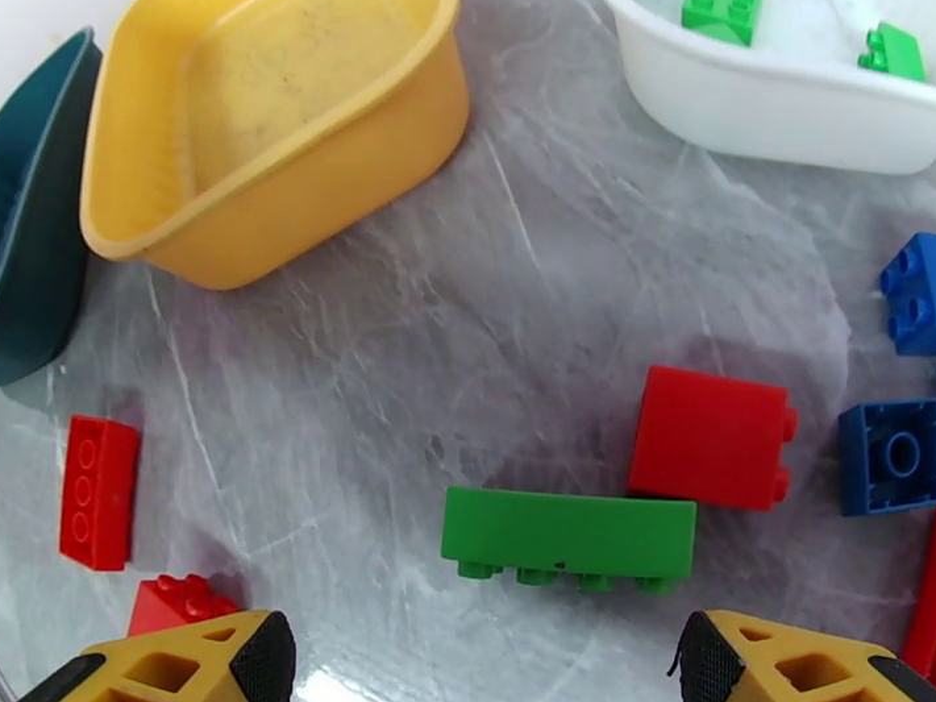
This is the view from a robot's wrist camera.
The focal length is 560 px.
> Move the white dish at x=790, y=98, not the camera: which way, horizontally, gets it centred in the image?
left
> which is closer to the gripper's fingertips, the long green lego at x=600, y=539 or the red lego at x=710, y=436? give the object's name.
long green lego
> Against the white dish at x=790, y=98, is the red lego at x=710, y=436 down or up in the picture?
down
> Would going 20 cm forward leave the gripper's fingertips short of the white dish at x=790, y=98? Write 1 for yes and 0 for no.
0
